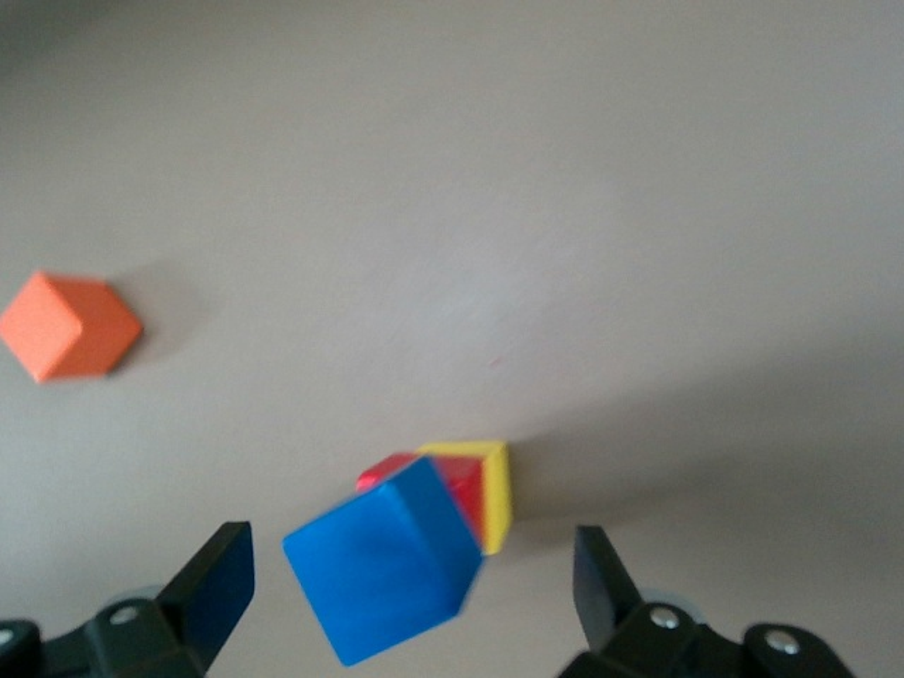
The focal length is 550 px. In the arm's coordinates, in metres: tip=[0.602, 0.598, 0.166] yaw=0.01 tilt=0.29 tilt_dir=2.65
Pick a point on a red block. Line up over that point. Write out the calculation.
Red block: pixel (462, 472)
Going straight down, the gripper lands at: (428, 530)
Error right in the picture ≈ -0.007 m (as if seen from straight overhead; perspective puts the point's pixel right of the landing spot)
Error up in the picture ≈ 0.001 m
Picture right, in the arm's axes = (cos(yaw), sin(yaw)) = (cos(0.01), sin(0.01)) = (1.000, 0.010)
Picture up, in the arm's axes = (-sin(yaw), cos(yaw)) = (-0.010, 1.000)
Move = error right · picture right + error up · picture up = -0.007 · (1.000, 0.010) + 0.001 · (-0.010, 1.000) = (-0.007, 0.001) m
Target = tip + move = (0.602, 0.598) + (-0.007, 0.001) = (0.595, 0.599) m
Length of the move = √((-0.007)² + 0.001²) = 0.007 m
Already lined up (within 0.02 m)? 0.007 < 0.02, so yes
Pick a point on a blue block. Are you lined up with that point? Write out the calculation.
Blue block: pixel (387, 564)
Going straight down, the gripper lands at: (428, 530)
Error right in the picture ≈ -0.011 m
Error up in the picture ≈ -0.009 m
Picture right, in the arm's axes = (cos(yaw), sin(yaw)) = (cos(0.01), sin(0.01)) = (1.000, 0.010)
Picture up, in the arm's axes = (-sin(yaw), cos(yaw)) = (-0.010, 1.000)
Move = error right · picture right + error up · picture up = -0.011 · (1.000, 0.010) + (-0.009) · (-0.010, 1.000) = (-0.011, -0.009) m
Target = tip + move = (0.602, 0.598) + (-0.011, -0.009) = (0.591, 0.589) m
Length of the move = √((-0.011)² + (-0.009)²) = 0.014 m
Lined up (within 0.02 m)? 0.014 < 0.02, so yes
